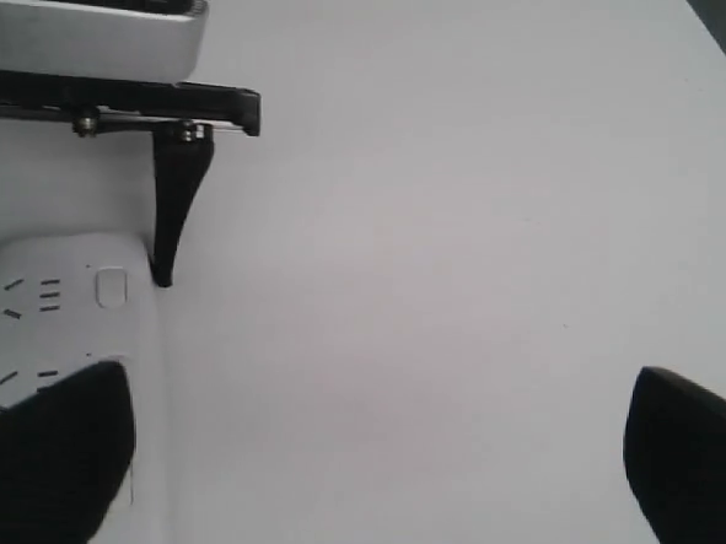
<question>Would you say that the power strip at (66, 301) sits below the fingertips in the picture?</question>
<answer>no</answer>
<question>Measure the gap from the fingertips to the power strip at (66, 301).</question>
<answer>about 20cm</answer>
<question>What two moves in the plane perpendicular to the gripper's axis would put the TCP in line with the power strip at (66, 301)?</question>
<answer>left: 13cm and down: 3cm</answer>
